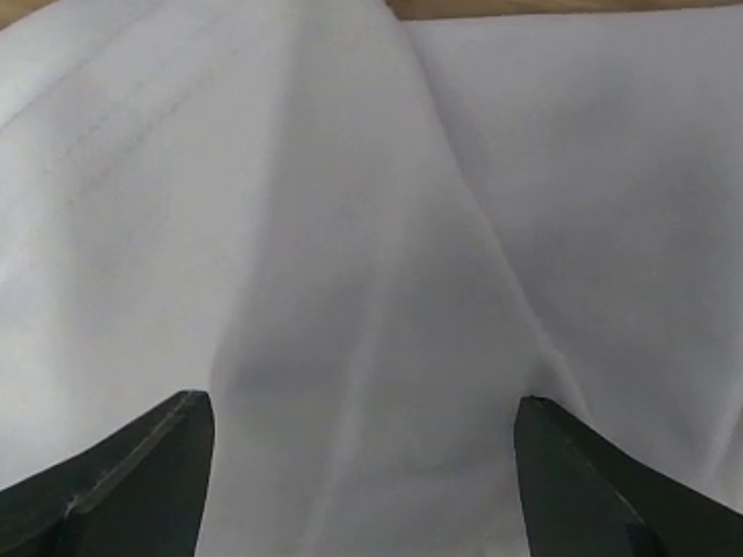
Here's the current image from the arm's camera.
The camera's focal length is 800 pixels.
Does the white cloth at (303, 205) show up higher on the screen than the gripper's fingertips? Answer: Yes.
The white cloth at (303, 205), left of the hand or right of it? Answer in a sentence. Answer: The side of the gripper that the white cloth at (303, 205) is on is the left.
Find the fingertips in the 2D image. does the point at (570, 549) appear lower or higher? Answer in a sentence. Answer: In the 2D image, the point at (570, 549) appears lower than the fingertips.
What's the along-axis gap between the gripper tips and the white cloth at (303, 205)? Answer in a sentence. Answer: Along where the gripper points, the separation between its tips and the white cloth at (303, 205) is 37 millimetres.
